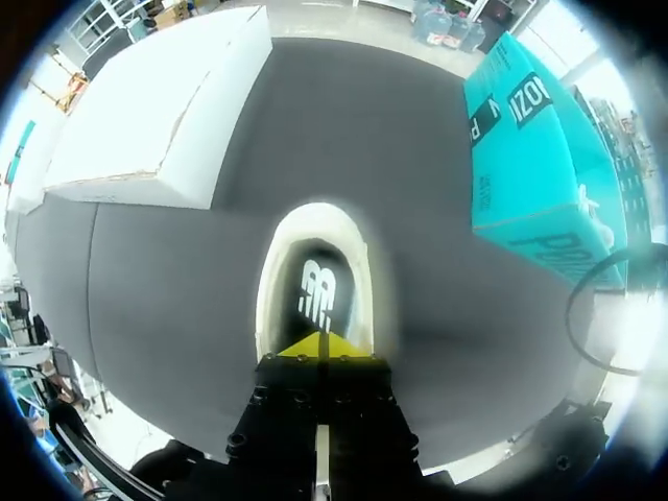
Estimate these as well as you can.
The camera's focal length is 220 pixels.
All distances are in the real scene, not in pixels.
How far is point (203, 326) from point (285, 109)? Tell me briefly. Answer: About 27.7 cm apart.
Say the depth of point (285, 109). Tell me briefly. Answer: Its depth is about 23.0 cm.
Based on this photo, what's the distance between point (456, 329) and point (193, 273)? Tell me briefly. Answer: Looks like 31.5 cm.
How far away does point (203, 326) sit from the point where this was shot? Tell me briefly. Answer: I'd say 21.1 cm.
